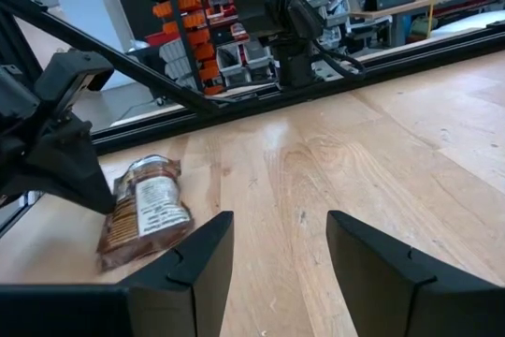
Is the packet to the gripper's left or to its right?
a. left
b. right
a. left
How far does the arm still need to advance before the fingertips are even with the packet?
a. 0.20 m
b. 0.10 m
b. 0.10 m
